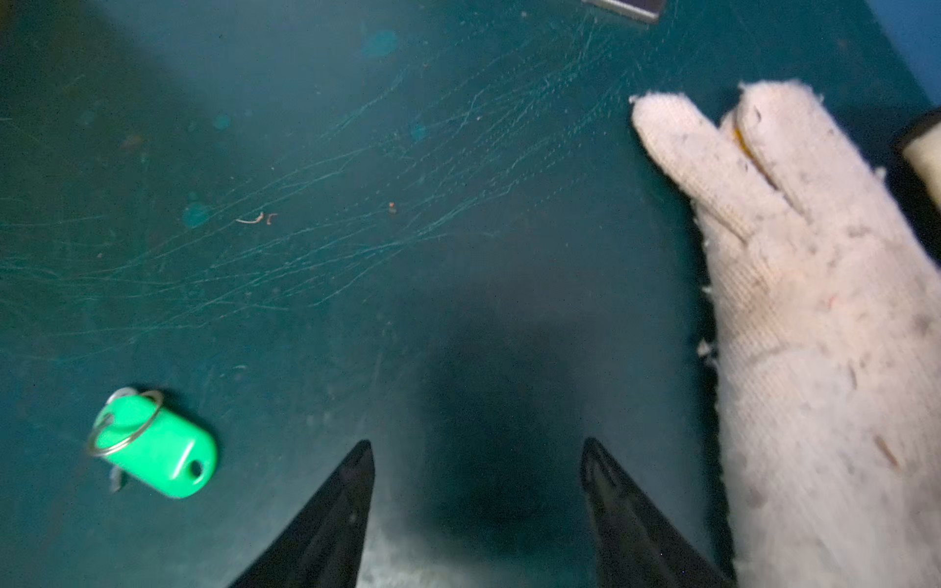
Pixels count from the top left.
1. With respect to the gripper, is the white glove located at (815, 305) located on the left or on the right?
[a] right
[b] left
a
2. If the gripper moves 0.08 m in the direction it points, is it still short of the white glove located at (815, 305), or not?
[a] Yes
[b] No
b
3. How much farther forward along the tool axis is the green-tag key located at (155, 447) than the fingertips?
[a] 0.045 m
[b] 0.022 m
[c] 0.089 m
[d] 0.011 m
b
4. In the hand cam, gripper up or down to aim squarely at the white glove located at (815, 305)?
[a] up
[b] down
a
